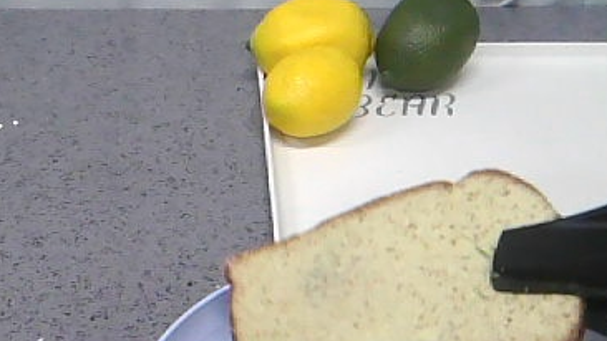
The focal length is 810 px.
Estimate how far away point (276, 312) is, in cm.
34.0
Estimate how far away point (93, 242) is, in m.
0.476
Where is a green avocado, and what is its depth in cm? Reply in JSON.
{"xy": [428, 38], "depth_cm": 56.2}
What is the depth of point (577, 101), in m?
0.597
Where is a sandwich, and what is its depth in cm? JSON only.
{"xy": [362, 313], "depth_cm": 32.1}
